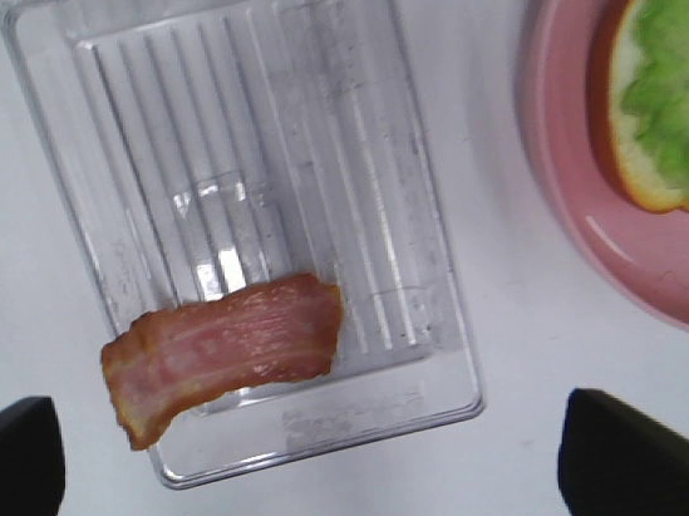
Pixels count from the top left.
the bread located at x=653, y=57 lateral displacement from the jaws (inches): 5.2 to the right
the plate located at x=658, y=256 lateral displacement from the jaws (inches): 6.2 to the right
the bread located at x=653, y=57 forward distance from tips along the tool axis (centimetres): 15.0
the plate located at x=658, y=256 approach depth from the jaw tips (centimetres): 16.0
